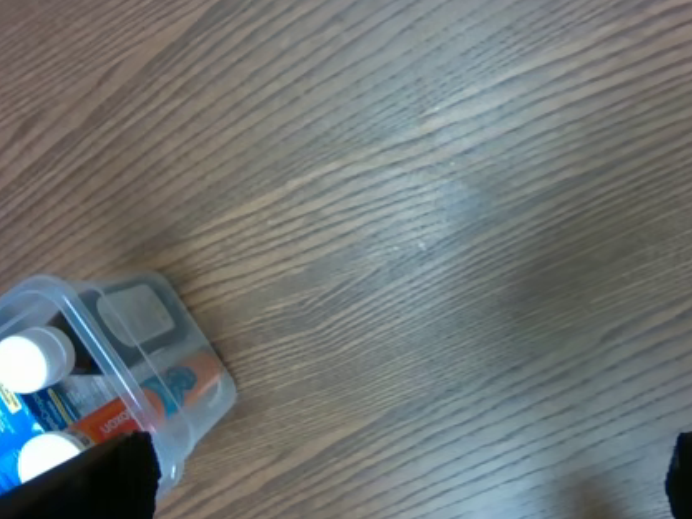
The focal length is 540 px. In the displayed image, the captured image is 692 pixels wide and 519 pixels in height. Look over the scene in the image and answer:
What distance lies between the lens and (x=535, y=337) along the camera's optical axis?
0.326 meters

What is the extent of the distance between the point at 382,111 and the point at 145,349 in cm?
19.9

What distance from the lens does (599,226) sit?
0.306 m

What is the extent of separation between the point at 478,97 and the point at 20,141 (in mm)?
319

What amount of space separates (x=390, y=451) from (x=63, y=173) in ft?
0.979

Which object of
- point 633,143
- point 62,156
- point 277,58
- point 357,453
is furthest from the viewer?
point 62,156

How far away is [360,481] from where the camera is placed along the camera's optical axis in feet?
1.227

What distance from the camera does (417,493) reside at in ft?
1.195

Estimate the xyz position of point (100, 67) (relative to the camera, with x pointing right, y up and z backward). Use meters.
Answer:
(-0.162, 0.128, -0.378)

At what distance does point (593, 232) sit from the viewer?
0.308 meters

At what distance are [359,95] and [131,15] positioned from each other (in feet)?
0.527

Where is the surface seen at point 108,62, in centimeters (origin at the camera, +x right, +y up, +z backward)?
(-15.6, 13.1, -37.6)

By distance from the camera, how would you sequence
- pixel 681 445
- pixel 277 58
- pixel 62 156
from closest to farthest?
pixel 681 445 < pixel 277 58 < pixel 62 156

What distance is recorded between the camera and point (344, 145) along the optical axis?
1.117 feet

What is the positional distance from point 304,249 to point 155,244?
108 millimetres

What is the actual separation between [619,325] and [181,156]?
0.302 meters

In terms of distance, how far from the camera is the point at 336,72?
33.5cm

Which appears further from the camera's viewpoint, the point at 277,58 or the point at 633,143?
the point at 277,58

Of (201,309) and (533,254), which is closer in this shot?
(533,254)

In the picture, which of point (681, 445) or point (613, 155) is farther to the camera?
point (613, 155)

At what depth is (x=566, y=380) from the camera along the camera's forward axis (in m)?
0.325

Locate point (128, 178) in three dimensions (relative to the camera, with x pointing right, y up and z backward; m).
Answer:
(-0.147, 0.055, -0.385)

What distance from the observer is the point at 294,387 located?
37.6cm
